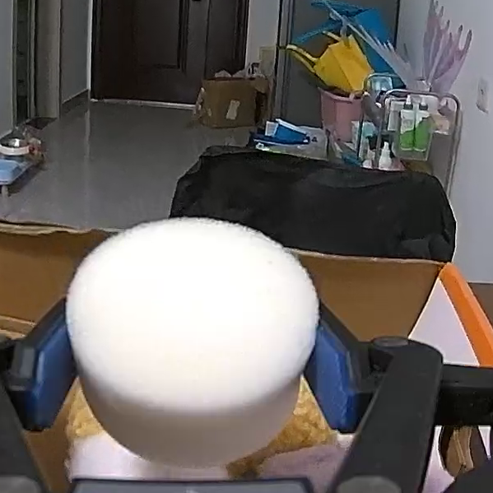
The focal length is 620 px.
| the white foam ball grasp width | 5 centimetres |
